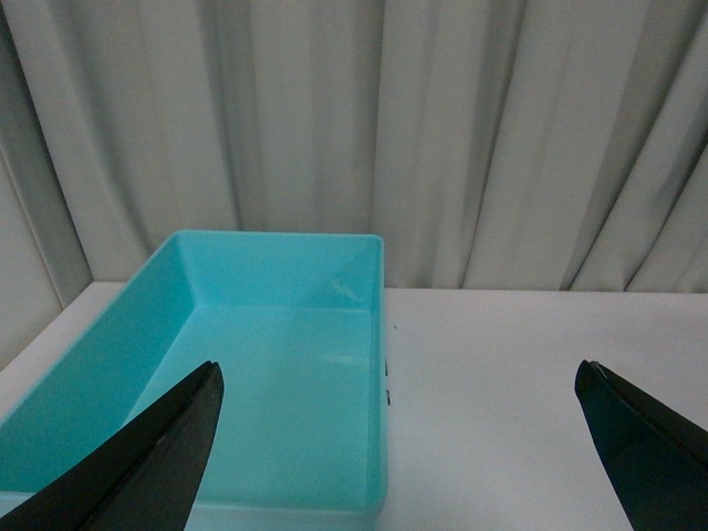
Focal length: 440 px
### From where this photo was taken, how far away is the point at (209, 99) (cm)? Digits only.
45.2

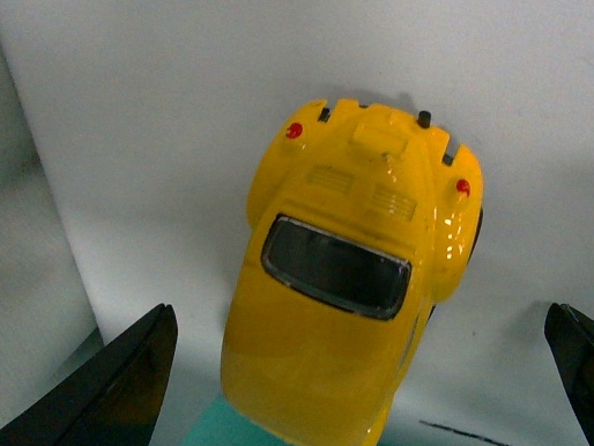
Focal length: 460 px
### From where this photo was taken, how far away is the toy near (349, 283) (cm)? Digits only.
7.7

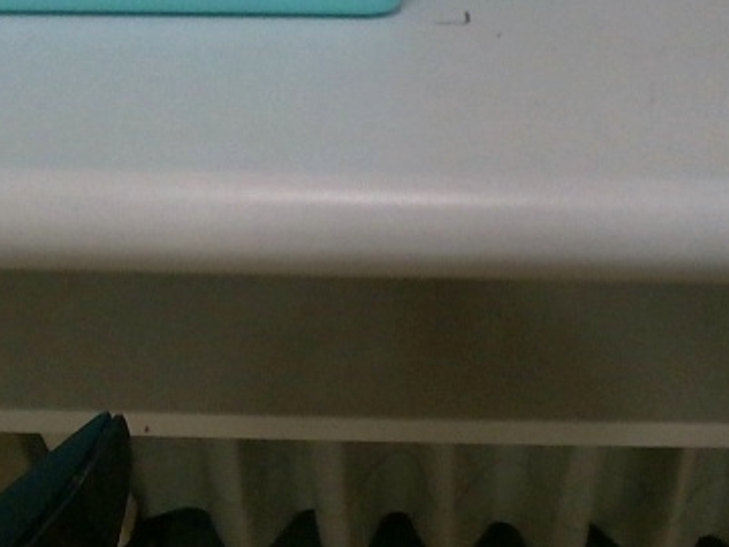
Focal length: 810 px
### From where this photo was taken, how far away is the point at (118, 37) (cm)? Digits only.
30.8

